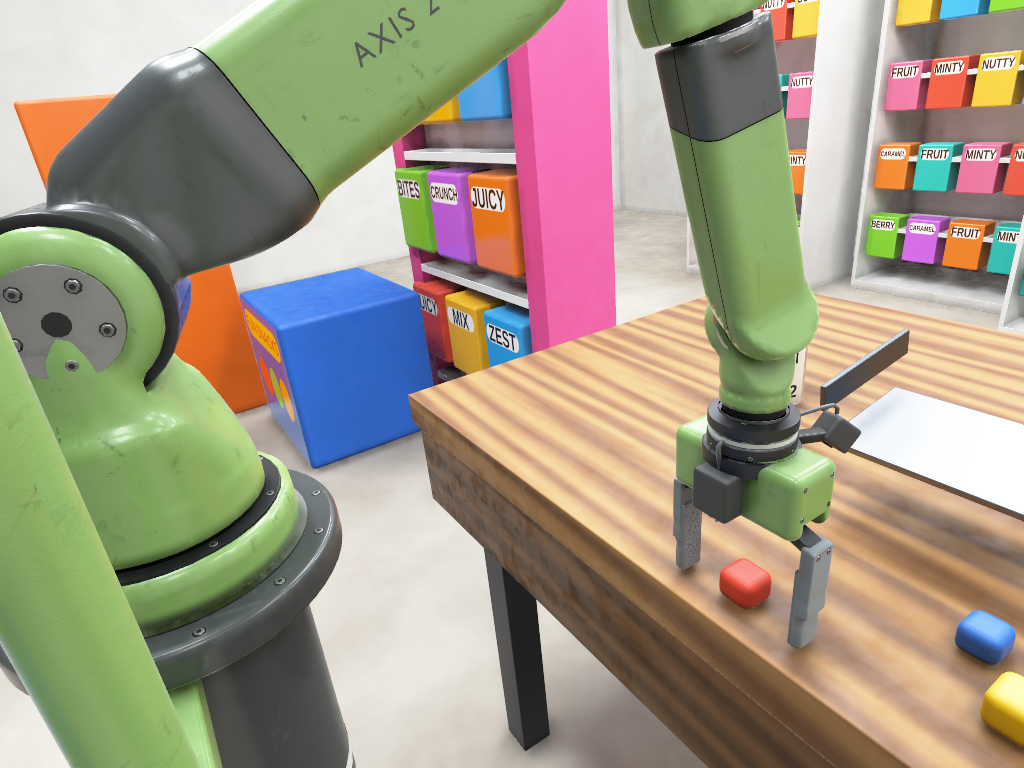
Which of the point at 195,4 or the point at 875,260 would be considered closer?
the point at 875,260

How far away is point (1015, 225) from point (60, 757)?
3960 millimetres

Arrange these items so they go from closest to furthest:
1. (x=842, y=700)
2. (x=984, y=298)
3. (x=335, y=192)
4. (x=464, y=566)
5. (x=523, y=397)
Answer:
1. (x=842, y=700)
2. (x=523, y=397)
3. (x=464, y=566)
4. (x=984, y=298)
5. (x=335, y=192)

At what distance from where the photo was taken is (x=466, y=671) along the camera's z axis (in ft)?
4.623

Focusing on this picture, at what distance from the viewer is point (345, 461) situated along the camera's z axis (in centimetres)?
232.4

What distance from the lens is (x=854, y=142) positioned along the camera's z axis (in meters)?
3.445

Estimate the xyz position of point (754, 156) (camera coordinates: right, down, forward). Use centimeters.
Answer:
(13.9, -13.0, 36.3)

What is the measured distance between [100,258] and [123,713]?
0.199 metres

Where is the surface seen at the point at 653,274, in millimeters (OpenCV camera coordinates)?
(949, -735, 4250)

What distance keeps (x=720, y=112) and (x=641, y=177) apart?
6.384 metres

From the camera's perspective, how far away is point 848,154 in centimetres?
344.7

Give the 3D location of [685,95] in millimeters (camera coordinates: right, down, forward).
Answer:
(95, -157, 345)

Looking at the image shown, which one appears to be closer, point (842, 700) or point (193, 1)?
point (842, 700)

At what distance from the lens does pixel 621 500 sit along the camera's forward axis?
2.246 feet

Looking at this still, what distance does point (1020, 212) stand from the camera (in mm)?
3243

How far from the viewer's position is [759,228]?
0.382 metres

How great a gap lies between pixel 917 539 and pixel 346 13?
2.047 ft

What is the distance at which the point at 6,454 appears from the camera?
91 millimetres

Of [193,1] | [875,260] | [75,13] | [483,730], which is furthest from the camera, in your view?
[193,1]

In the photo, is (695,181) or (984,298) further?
(984,298)

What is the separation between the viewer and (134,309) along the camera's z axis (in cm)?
26.0

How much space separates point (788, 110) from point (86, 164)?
374.6 centimetres

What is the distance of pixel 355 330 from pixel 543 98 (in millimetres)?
998
